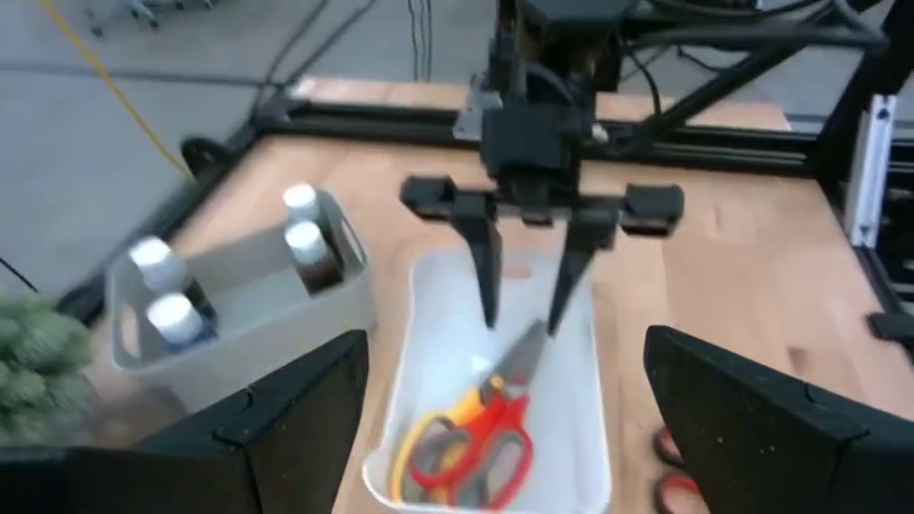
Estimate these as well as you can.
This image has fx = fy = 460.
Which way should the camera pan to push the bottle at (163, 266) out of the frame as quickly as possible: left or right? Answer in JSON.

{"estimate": "right"}

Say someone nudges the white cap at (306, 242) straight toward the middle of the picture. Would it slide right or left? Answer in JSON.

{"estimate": "right"}

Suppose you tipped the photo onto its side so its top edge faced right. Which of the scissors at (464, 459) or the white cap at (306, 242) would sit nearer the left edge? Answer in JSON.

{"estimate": "the scissors"}

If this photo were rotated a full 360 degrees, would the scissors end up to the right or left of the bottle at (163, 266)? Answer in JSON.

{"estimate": "right"}

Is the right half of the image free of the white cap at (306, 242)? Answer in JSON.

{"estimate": "yes"}

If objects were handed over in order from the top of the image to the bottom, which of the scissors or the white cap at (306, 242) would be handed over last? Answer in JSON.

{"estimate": "the scissors"}

